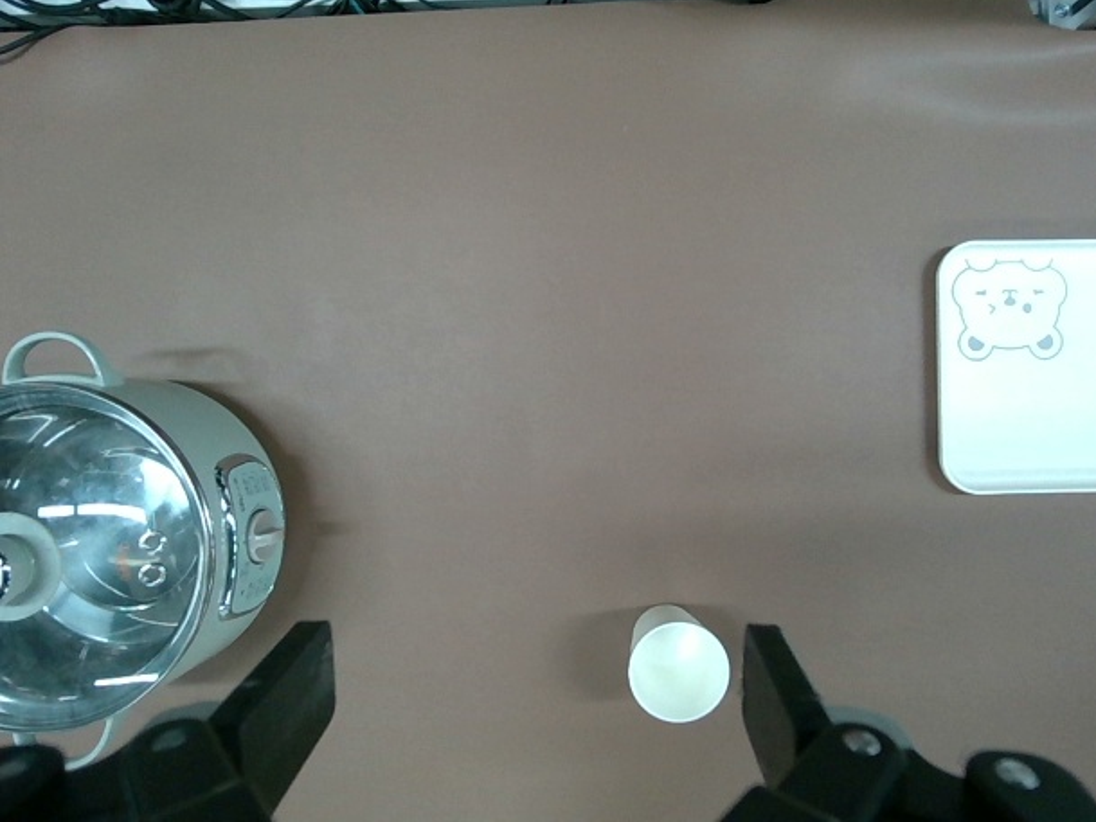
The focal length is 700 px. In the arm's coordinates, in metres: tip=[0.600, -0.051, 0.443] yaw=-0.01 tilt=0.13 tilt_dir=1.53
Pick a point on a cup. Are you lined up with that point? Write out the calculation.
Cup: pixel (677, 664)
Spot straight below the gripper: (569, 489)
Offset right in the image ≈ 0.081 m
Offset up in the image ≈ -0.127 m
Image right, in the arm's axes = (cos(yaw), sin(yaw)) = (cos(-0.01), sin(-0.01)) = (1.000, -0.010)
Image up, in the arm's axes = (-sin(yaw), cos(yaw)) = (0.010, 1.000)
Move = offset right · image right + offset up · image up = 0.081 · (1.000, -0.010) + (-0.127) · (0.010, 1.000) = (0.080, -0.128) m
Goal = tip + move = (0.600, -0.051) + (0.080, -0.128) = (0.680, -0.179) m
Distance to move = √(0.080² + (-0.128)²) = 0.151 m
Lined up (within 0.02 m)? 0.151 ≥ 0.02, so no
